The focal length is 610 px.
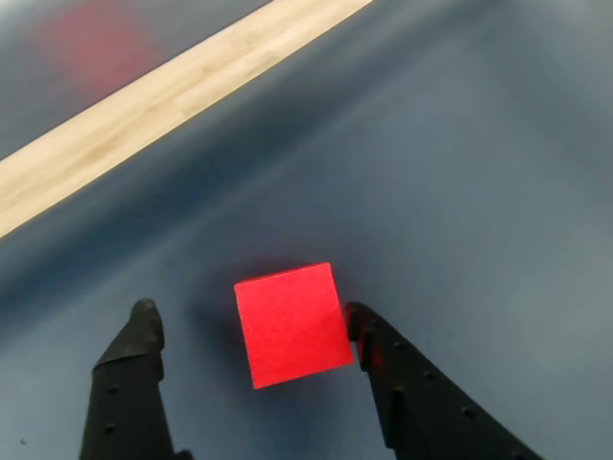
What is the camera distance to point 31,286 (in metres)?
0.17

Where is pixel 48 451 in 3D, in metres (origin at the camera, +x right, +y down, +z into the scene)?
(-0.075, 0.067, 0.158)

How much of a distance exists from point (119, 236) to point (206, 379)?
2.01 inches

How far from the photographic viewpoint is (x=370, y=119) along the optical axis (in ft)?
0.67

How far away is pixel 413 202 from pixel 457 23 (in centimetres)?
7.7

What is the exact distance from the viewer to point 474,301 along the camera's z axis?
0.19 meters

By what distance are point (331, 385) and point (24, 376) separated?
0.09m

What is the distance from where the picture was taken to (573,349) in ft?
0.60

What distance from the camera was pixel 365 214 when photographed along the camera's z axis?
193 mm

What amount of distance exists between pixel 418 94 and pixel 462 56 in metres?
0.03

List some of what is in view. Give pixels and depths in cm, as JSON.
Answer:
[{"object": "dark blue-grey mat", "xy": [512, 154], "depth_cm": 20.4}, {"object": "red cube", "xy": [291, 325], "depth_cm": 15.4}]

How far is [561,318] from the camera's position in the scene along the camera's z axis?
0.19m

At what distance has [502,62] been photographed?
21.5 cm

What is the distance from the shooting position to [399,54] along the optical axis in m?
0.21

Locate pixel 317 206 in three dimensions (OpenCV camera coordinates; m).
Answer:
(0.003, -0.007, 0.192)
